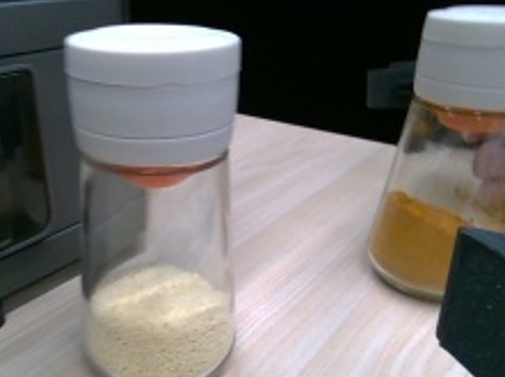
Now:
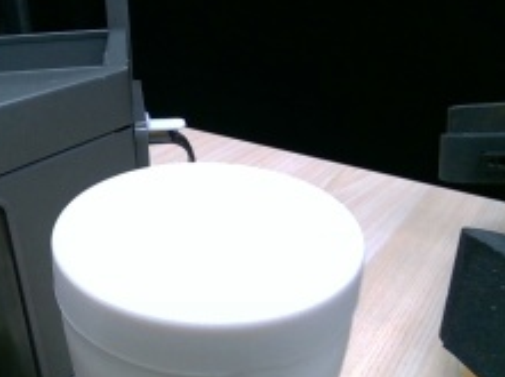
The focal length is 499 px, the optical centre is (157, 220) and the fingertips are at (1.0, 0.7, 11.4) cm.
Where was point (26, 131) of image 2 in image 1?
[44, 20]
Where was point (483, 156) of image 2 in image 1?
[396, 84]
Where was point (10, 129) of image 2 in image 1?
[34, 16]
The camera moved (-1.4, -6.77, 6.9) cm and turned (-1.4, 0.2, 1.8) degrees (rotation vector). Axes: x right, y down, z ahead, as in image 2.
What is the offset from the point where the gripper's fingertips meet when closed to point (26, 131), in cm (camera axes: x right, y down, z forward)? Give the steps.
In image 1: (44, 20)
Lens distortion: small
With the camera's turn undone = (44, 20) rotated by (1.4, -0.2, -1.8) degrees = (35, 9)
Disparity in y = 9 - 131 = -122 px
Pixels from centre = 9 - 220 = -211 px
Depth = (focal length * move down - pixels from centre * move ahead) / disparity = (499 * (-6.77) - (-211) * 6.9) / (-122) = (-3378.23 - (-1455.9)) / (-122) = -1922.33 / (-122) = 15.8 cm
Right of the camera = (x - centre x) * depth / focal length = (26 - 157) * 15.8 / 499 = -4.1 cm
Down from the camera = (y - centre y) * depth / focal length = (131 - 220) * 15.8 / 499 = -2.8 cm
From the fingertips = (right, down, depth) - fingertips = (-4.1, -2.8, 15.8) - (1.0, 0.7, 11.4) = (-5.1, -3.5, 4.4) cm
Between the fingers? no
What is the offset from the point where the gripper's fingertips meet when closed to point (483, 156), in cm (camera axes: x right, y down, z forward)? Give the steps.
In image 1: (396, 84)
Lens distortion: small
With the camera's turn undone = (396, 84) rotated by (1.4, -0.2, -1.8) degrees = (391, 64)
Disparity in x = 391 - 483 = -92 px
Pixels from centre = 391 - 157 = 234 px
Depth = (focal length * move right - pixels from centre * move ahead) / disparity = (499 * (-1.4) - 234 * 6.9) / (-92) = (-698.6 - 1614.6) / (-92) = -2313.2 / (-92) = 25.1 cm
Right of the camera: about 16.6 cm
Down from the camera: about -3.3 cm
From the fingertips = (right, down, depth) - fingertips = (16.6, -3.3, 25.1) - (1.0, 0.7, 11.4) = (15.6, -4.0, 13.7) cm
Between the fingers? no
